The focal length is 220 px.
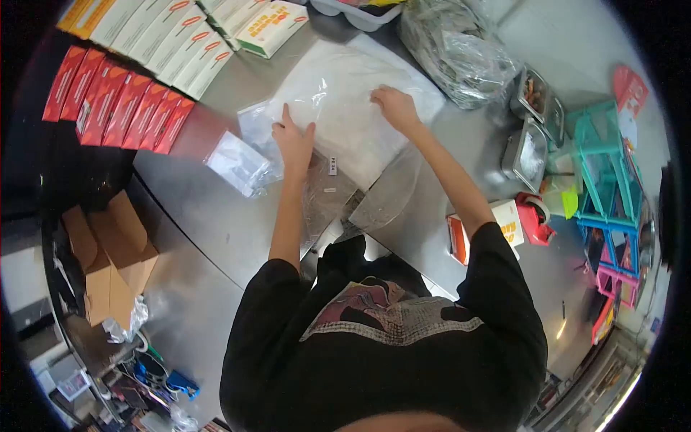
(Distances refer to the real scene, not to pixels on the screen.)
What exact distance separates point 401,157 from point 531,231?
432mm

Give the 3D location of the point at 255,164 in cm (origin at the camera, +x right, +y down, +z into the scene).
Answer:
(-18.8, -12.3, 47.9)

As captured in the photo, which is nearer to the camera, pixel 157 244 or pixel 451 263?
pixel 451 263

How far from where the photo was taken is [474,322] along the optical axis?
0.197 m

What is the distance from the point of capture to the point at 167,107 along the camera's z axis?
0.386 meters

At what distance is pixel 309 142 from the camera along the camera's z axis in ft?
1.375

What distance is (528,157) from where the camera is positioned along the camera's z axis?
0.379 meters

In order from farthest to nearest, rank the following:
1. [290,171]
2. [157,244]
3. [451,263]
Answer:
1. [157,244]
2. [451,263]
3. [290,171]

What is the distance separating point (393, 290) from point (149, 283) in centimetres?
82.2

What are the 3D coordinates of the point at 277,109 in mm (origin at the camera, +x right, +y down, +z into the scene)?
(-128, -232, 425)

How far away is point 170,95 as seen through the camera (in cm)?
37.1

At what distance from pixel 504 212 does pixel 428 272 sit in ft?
0.785

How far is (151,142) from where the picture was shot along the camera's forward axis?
414 millimetres

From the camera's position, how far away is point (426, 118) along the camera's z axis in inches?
17.22

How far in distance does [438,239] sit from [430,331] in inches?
13.48

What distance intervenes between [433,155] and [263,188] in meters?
0.366

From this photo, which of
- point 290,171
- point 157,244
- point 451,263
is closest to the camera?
point 290,171

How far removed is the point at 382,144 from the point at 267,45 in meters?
0.384

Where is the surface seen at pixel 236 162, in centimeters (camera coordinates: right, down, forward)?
(-23.6, -13.1, 47.4)

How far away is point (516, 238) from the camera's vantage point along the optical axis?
400 mm

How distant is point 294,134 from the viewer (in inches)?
15.99
